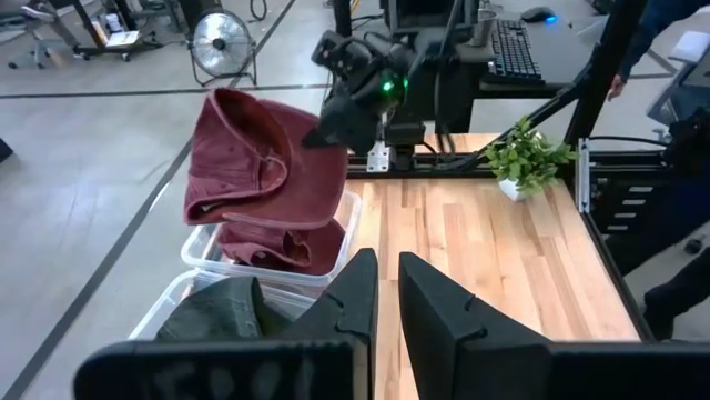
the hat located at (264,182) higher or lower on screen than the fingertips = higher
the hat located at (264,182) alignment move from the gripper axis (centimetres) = left by 13, then down by 8
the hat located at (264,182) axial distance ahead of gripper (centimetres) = 34
